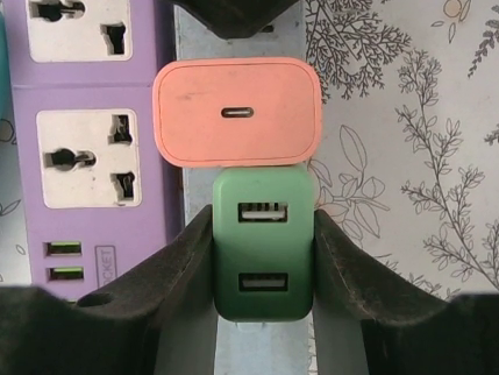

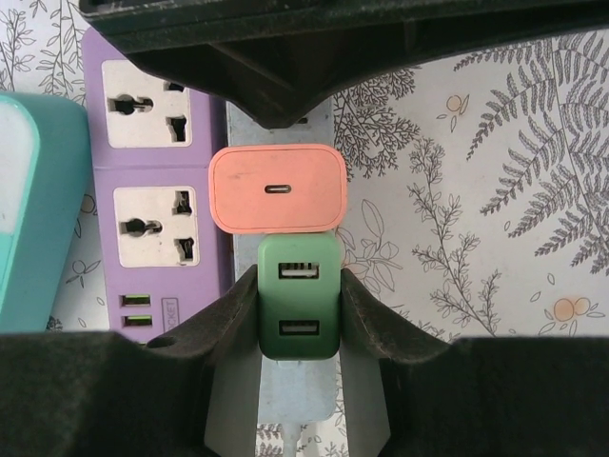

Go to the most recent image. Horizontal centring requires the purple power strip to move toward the right.
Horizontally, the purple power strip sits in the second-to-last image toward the left.
